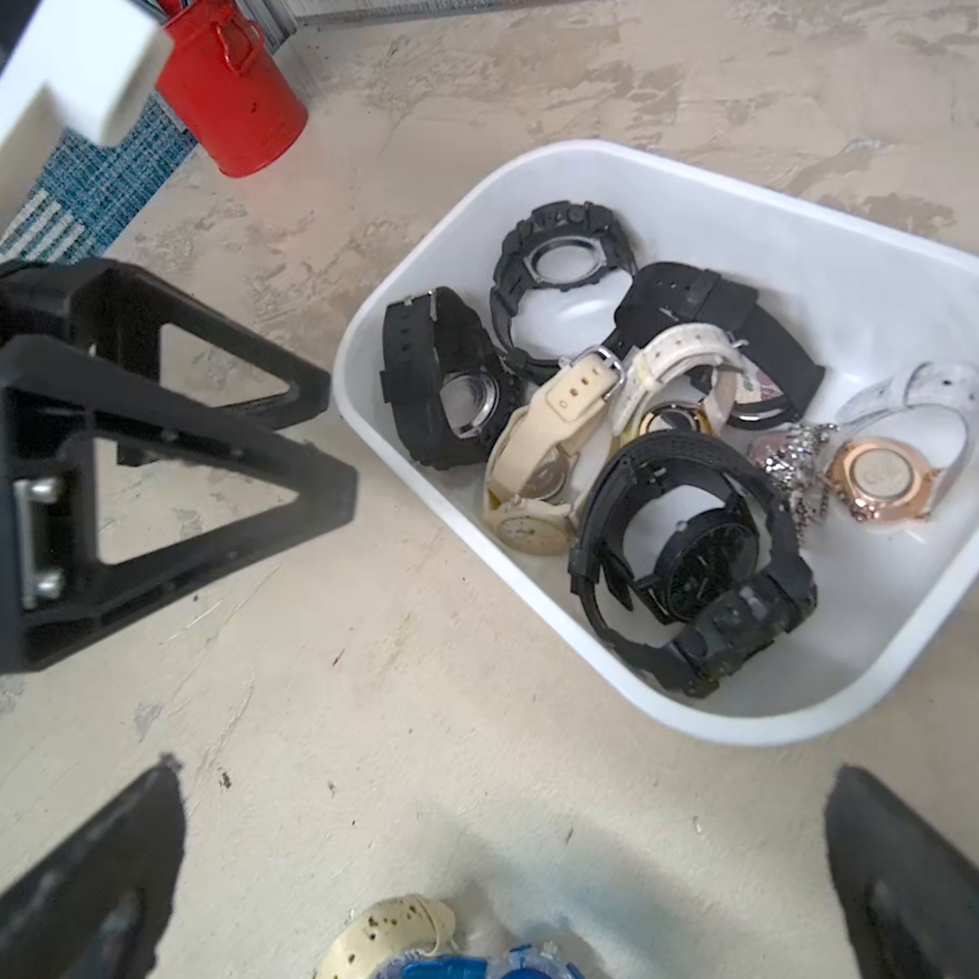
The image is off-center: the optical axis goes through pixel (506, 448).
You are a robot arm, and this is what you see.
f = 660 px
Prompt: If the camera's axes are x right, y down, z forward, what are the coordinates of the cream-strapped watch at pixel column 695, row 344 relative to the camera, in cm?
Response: (6.8, -3.3, 23.6)

